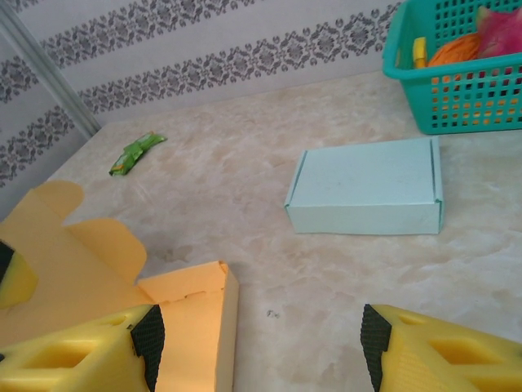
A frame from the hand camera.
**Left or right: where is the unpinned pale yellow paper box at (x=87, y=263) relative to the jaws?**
I'd say left.

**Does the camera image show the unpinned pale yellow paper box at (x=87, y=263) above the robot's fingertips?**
Yes.

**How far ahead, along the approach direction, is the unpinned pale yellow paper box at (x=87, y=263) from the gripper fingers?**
Something like 6.8 inches.

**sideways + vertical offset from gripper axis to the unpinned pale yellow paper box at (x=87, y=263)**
The gripper should go 6.3 inches left and 4.3 inches down.

